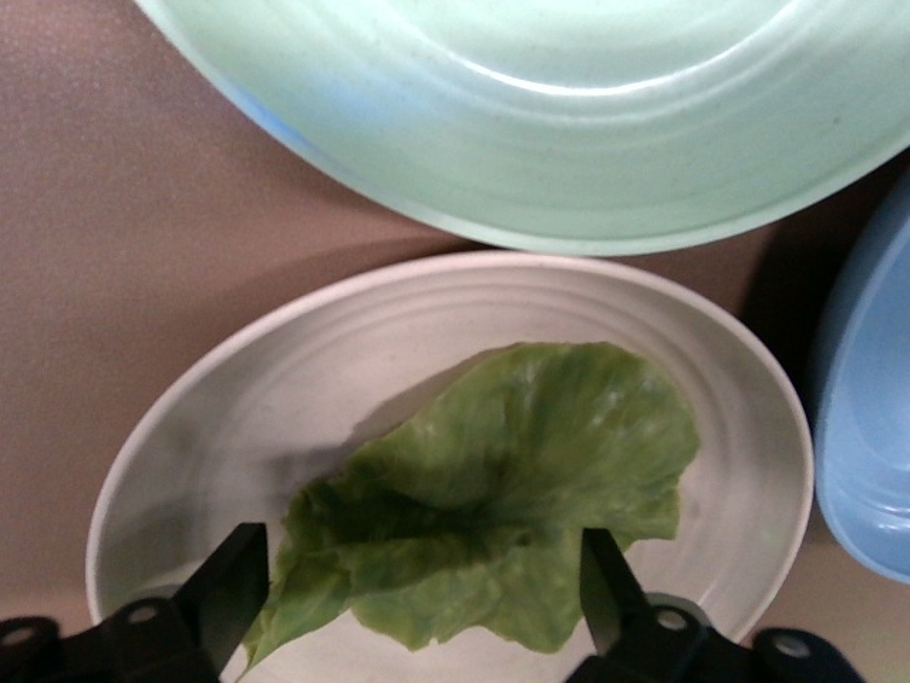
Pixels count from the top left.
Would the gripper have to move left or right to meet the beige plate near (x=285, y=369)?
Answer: Left
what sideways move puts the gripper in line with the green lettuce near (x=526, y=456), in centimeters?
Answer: Right 2.9 centimeters
